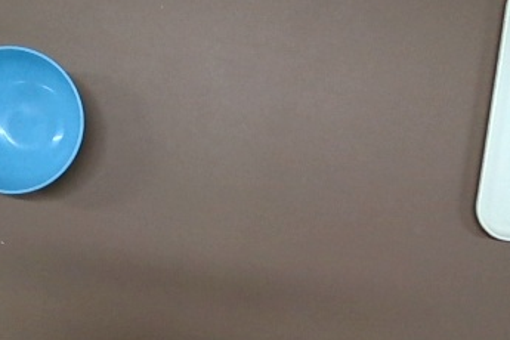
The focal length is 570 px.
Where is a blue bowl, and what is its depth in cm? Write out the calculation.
Pixel: (11, 114)
Opposite edges: (11, 46), (11, 192)
Size in pixels = 192 − 46 = 146 px
Physical size ≈ 13.5 cm
Distance from the camera = focal length × physical size / size in pixels = 570 × 13.5 / 146 = 52.7 cm
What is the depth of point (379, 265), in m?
0.579
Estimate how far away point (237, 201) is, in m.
0.575
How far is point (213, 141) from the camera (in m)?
0.572
